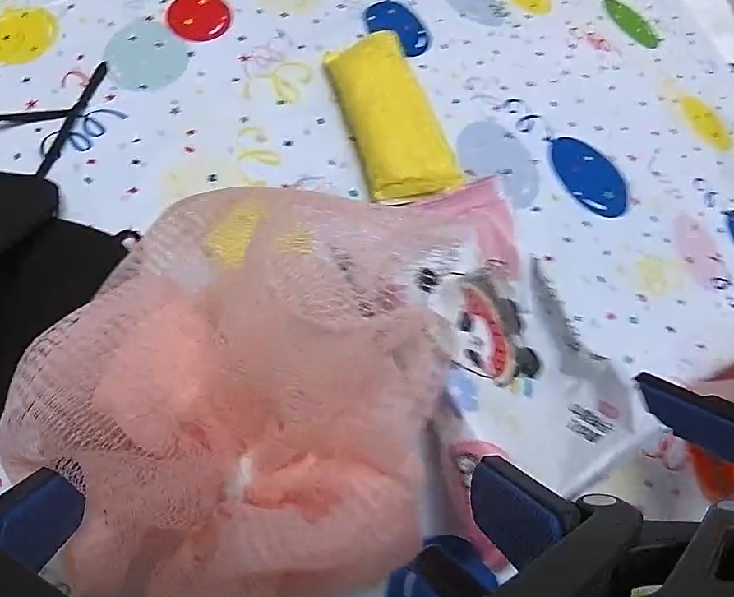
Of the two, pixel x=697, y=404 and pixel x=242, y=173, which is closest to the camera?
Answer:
pixel x=697, y=404
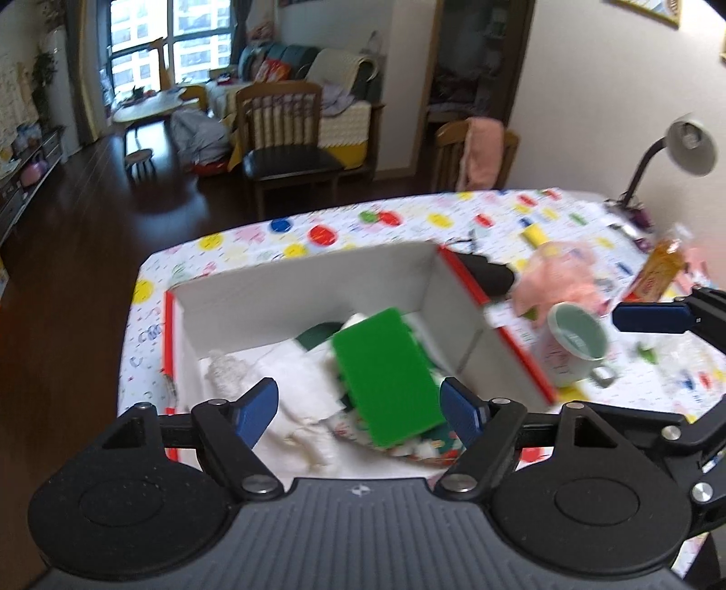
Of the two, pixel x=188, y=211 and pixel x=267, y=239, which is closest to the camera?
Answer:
pixel x=267, y=239
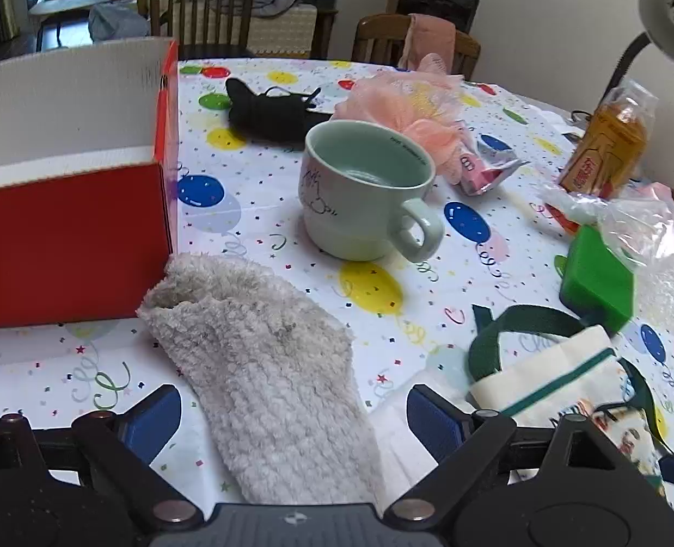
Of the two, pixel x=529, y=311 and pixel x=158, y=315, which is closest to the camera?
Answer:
pixel x=158, y=315
